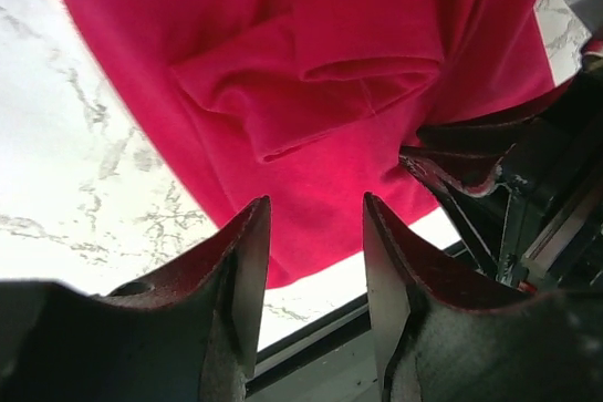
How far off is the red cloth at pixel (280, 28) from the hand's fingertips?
About 6.7 cm.
